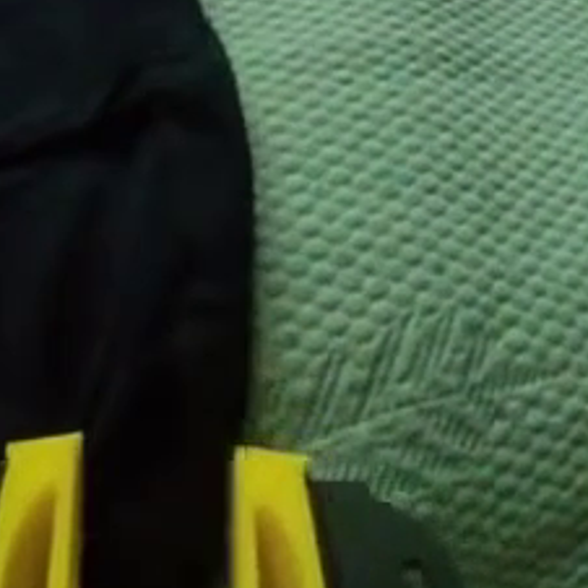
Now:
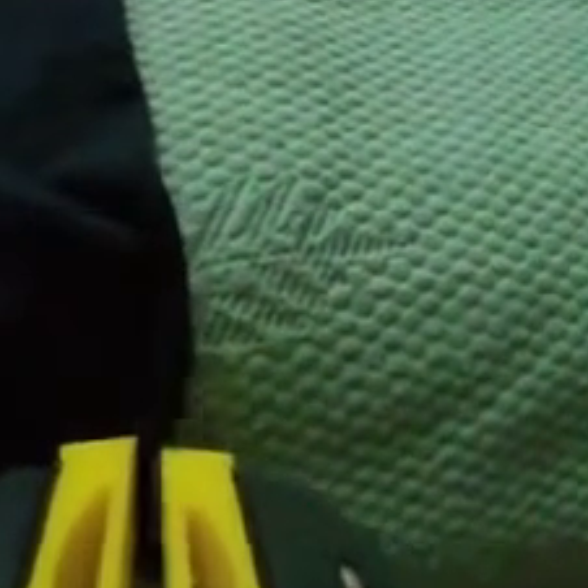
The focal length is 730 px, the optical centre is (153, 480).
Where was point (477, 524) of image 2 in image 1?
out of view
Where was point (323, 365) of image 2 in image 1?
[476, 499]
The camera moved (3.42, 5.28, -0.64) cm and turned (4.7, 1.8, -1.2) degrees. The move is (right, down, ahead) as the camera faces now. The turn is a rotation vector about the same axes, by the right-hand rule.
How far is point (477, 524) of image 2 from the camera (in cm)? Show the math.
Match in image 1: out of view, so can't triangulate
Depth ≈ 20.6 cm
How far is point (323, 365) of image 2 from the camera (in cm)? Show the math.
Match in image 1: (476, 499)
Lens distortion: too large to triangulate
Depth ≈ 19.2 cm
